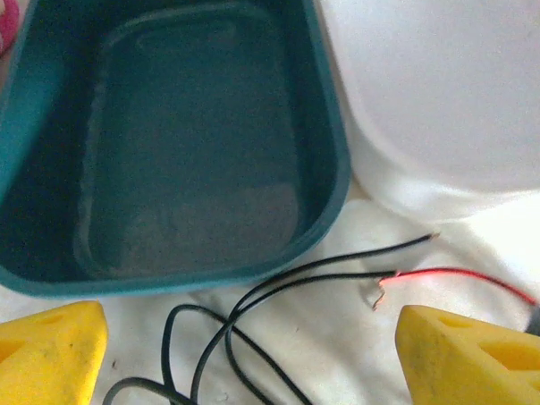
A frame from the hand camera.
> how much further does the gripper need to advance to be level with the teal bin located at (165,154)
Roughly 0.145 m
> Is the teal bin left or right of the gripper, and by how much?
Left 0.055 m
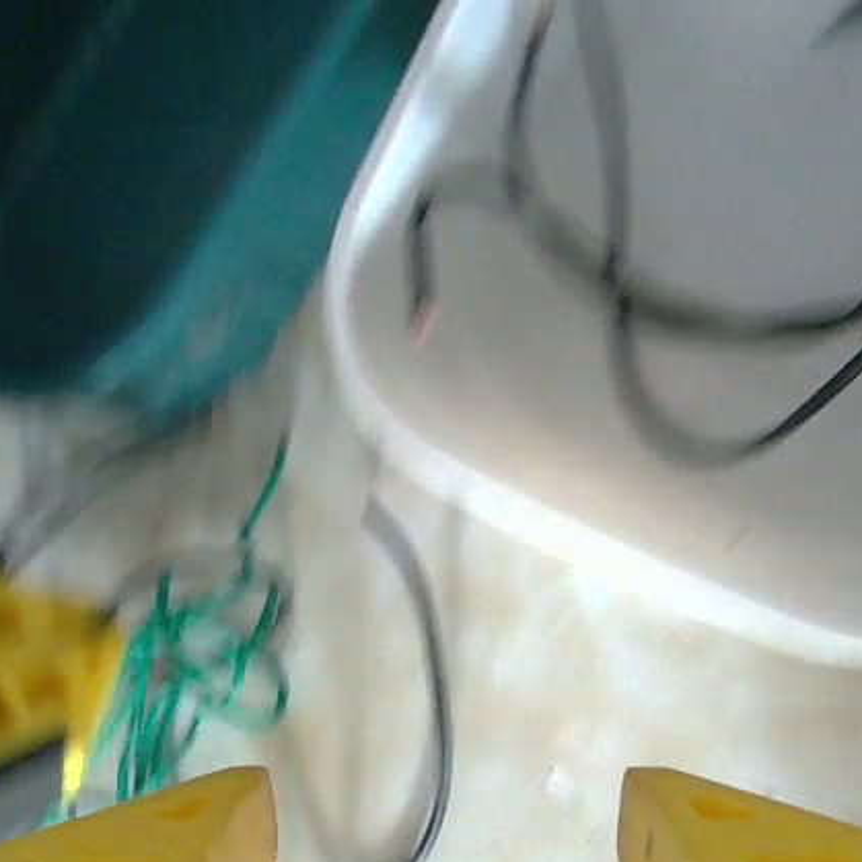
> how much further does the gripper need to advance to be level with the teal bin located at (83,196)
Roughly 0.234 m
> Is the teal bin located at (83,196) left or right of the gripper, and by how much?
Left 0.126 m
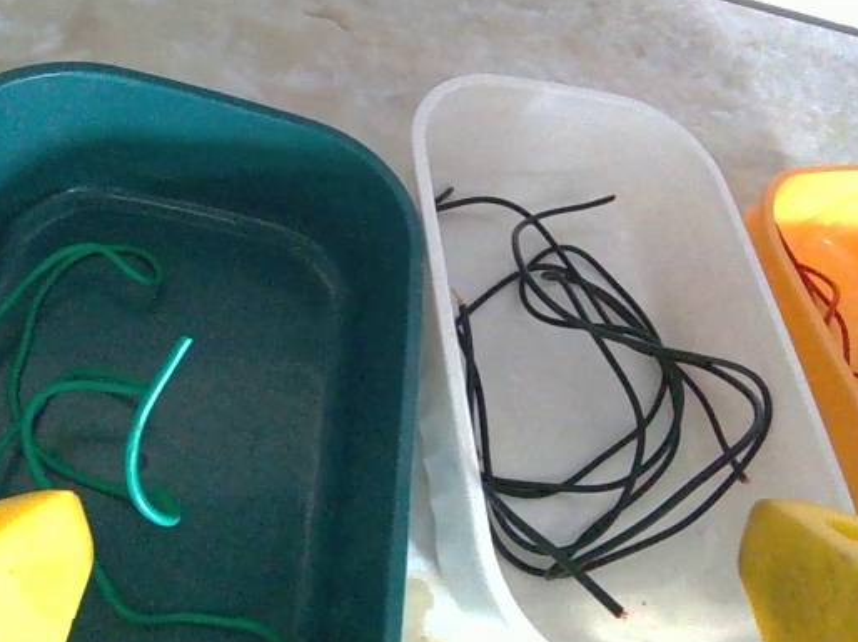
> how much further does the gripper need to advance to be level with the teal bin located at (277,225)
Roughly 0.202 m
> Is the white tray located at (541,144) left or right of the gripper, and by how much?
Right 0.065 m
